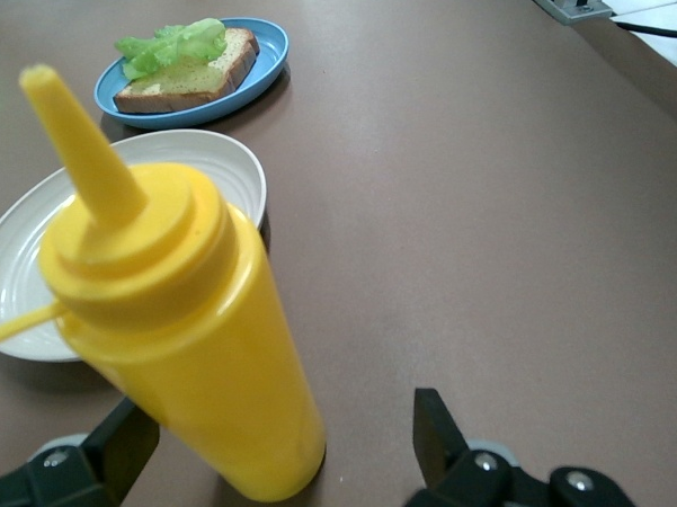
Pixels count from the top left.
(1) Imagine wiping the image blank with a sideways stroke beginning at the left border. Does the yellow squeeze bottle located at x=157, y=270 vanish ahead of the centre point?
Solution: yes
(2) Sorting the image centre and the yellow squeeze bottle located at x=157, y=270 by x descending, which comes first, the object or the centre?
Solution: the centre
